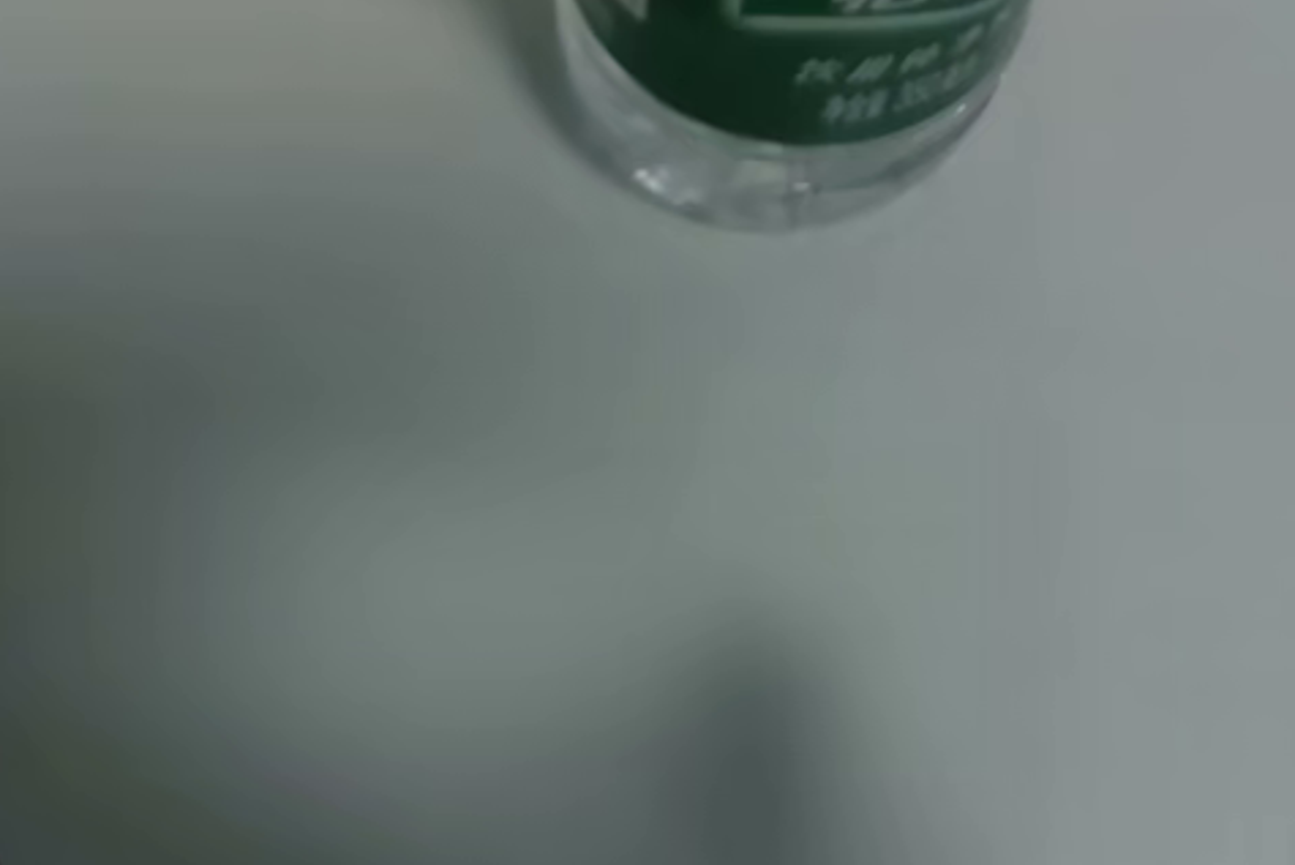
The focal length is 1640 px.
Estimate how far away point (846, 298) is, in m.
0.212
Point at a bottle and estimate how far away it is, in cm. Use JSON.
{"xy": [781, 61], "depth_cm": 18.0}
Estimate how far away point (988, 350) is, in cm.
21.0
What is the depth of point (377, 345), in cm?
20.6
